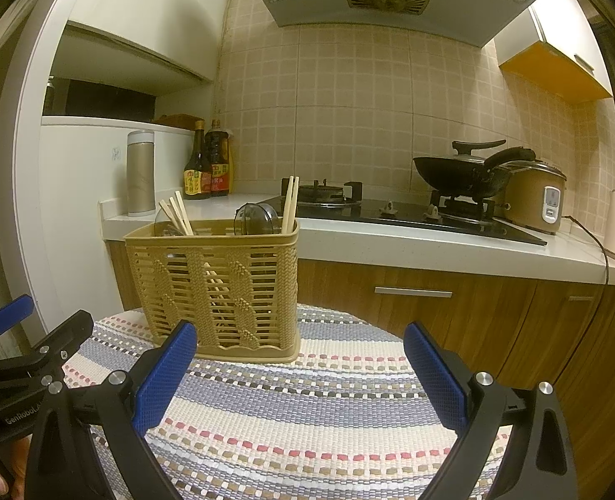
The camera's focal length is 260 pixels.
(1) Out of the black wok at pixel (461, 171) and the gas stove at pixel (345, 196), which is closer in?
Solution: the black wok
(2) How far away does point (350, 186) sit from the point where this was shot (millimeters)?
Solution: 677 mm
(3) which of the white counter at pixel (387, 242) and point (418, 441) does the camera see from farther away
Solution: the white counter at pixel (387, 242)
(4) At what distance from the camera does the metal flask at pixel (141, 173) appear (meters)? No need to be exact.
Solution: 0.46 m
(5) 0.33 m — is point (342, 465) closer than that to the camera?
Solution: yep
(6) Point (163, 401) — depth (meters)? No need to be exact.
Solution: 0.06 m
